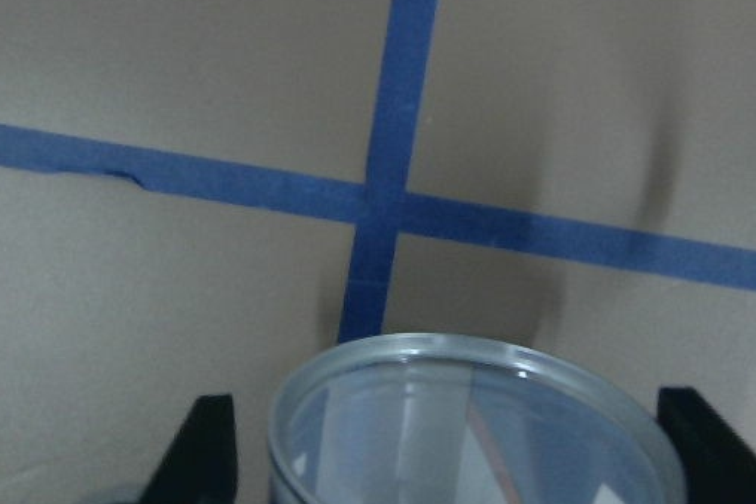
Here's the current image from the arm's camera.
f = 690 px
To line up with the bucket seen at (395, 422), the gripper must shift left.
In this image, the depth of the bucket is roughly 164 mm.
